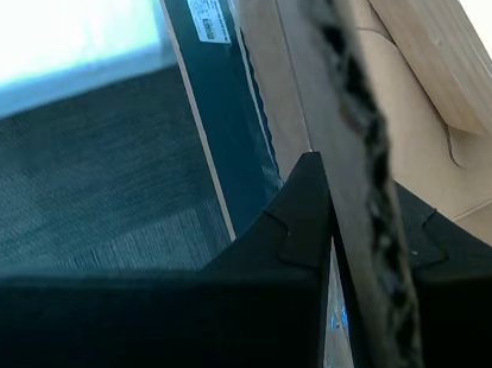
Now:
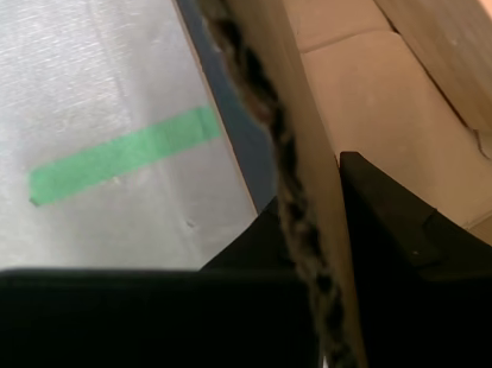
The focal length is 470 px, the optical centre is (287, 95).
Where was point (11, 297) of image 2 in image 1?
on the gripper
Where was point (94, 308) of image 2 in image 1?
on the gripper
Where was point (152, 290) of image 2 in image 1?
on the gripper
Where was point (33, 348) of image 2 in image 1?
on the gripper
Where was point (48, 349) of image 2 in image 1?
on the gripper
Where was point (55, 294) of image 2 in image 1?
on the gripper
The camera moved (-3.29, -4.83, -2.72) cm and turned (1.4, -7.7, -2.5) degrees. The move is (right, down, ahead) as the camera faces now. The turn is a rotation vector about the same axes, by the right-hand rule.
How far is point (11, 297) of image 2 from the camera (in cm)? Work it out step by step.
Same point in image 1: it moves with the camera, so can't triangulate
Depth ≈ 3.5 cm
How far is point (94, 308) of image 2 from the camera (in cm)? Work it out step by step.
Same point in image 1: it moves with the camera, so can't triangulate
Depth ≈ 3.5 cm
